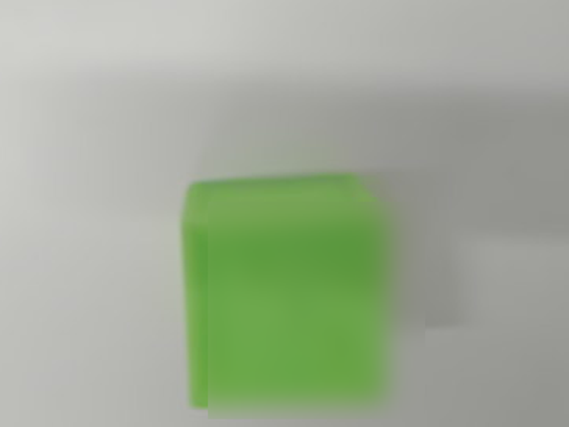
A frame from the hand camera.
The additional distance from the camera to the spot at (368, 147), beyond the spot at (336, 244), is 4.7 centimetres.
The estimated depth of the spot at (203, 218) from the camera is 21.6 centimetres.
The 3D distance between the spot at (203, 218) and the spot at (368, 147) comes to 6.8 centimetres.
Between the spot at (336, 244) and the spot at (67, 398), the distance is 11.9 centimetres.
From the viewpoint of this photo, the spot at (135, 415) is 27.0 centimetres away.
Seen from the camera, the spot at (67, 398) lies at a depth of 26.7 centimetres.
